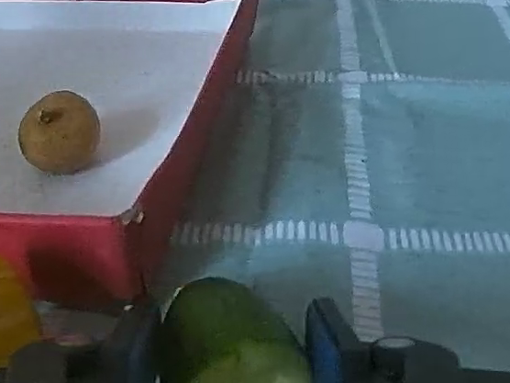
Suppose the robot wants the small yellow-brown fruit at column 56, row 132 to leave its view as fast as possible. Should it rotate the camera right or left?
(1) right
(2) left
1
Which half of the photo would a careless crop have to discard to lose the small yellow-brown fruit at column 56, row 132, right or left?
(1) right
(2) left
2
